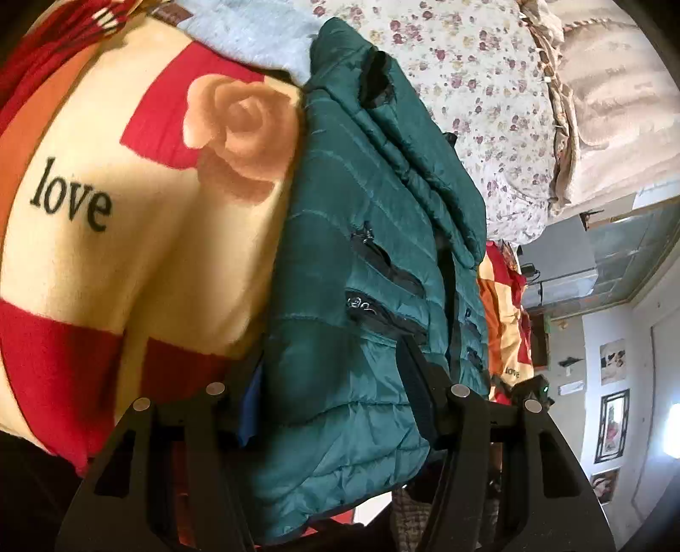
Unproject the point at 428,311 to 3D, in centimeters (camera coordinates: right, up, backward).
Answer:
(8.3, -3.0, -22.7)

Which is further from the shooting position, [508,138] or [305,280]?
[508,138]

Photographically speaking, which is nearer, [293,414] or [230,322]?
[293,414]

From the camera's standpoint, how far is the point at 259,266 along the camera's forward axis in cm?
13.5

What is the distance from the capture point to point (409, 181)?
272 millimetres

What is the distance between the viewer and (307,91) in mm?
192

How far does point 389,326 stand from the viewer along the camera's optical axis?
16.9cm

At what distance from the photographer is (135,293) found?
8.8 cm

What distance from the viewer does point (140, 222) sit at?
9.3 cm

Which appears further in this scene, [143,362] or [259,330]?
[259,330]

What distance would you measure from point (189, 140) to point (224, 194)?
4.2 cm

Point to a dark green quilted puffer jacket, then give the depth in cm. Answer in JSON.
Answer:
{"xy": [361, 263], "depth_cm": 16.0}

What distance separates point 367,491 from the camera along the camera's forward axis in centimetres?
12.8

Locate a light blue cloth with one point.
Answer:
[251, 38]

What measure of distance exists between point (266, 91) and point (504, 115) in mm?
617

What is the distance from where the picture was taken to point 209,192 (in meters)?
0.121

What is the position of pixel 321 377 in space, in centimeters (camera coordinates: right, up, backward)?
(-0.7, -4.3, -10.8)

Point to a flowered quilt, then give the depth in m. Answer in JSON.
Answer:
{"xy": [480, 85], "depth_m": 0.401}

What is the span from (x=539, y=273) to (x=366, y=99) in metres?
1.205

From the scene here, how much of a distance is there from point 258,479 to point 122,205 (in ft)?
0.430
